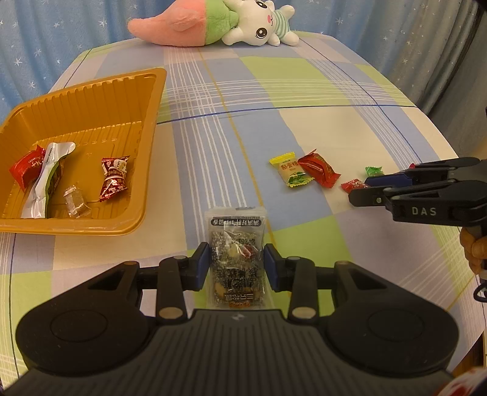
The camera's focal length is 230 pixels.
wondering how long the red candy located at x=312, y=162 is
4.5 centimeters
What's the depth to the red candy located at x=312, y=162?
23.5 centimeters
